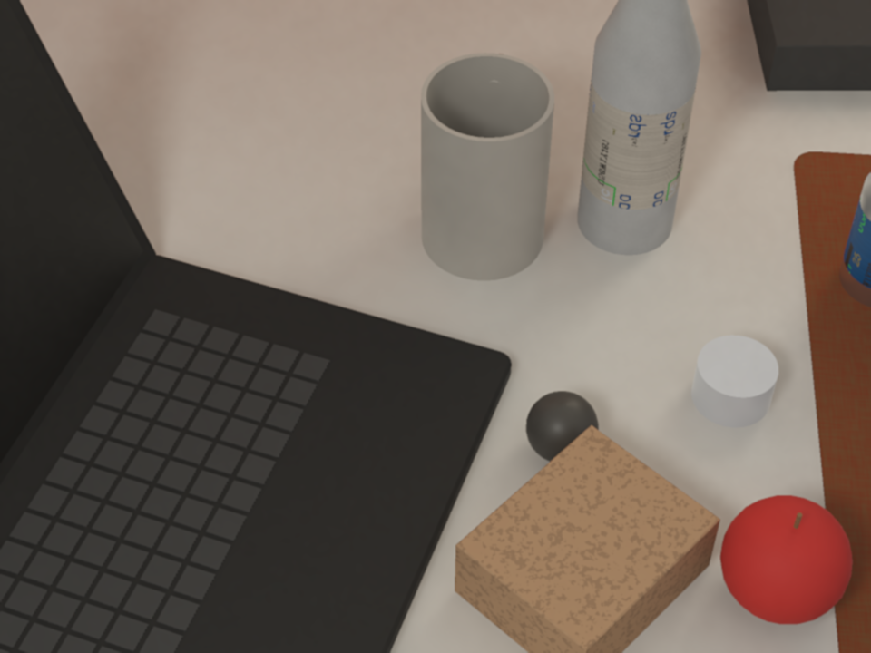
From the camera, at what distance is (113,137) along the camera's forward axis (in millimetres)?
1052

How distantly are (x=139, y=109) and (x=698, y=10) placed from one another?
15.80 inches

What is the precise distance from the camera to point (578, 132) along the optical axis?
3.466 feet

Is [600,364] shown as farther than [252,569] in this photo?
Yes

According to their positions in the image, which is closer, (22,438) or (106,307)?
(22,438)

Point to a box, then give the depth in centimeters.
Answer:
(585, 551), 79.0 centimeters

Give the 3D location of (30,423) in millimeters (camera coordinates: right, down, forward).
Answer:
(-222, 53, 874)

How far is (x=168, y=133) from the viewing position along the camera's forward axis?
3.459 ft

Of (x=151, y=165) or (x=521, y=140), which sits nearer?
(x=521, y=140)

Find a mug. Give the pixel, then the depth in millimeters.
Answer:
(484, 176), 903 millimeters

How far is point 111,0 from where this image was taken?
114.6 centimetres

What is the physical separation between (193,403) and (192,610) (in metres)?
0.134

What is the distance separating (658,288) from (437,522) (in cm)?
22.3

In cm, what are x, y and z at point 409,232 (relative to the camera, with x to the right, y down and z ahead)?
(-1.6, -5.9, 99.6)

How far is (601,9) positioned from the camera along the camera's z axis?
1.141 meters

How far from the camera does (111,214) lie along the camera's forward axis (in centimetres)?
92.7

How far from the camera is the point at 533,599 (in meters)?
0.772

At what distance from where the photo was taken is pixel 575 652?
0.764 m

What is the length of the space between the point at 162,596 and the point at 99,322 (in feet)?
0.618
